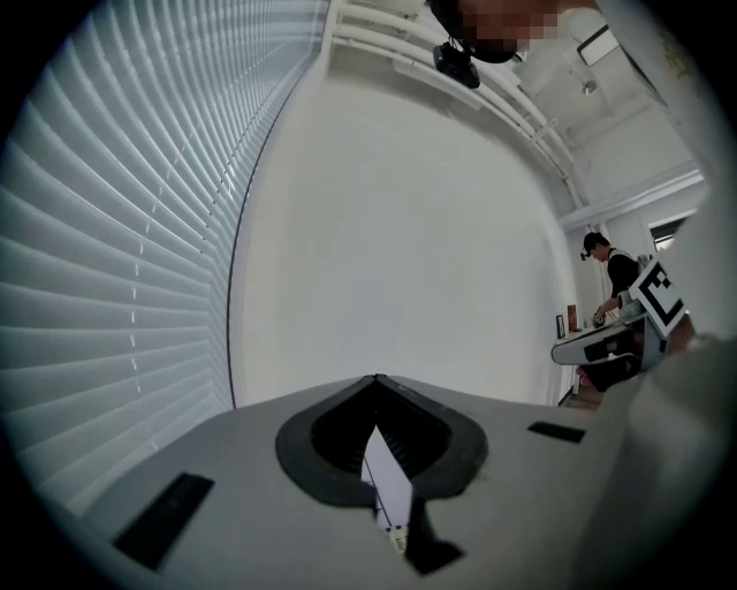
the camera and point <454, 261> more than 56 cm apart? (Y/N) Y
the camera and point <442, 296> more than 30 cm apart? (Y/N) Y
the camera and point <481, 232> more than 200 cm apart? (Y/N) N
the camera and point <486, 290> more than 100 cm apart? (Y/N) N
